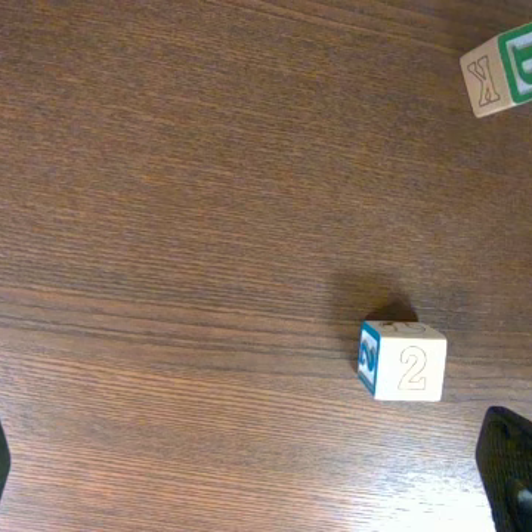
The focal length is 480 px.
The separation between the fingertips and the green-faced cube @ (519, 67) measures 8 in.
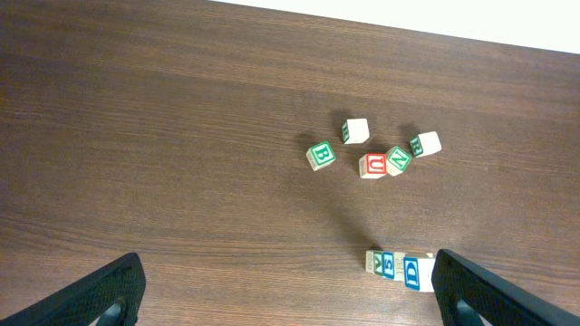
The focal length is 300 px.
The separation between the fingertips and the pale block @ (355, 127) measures 14 in.
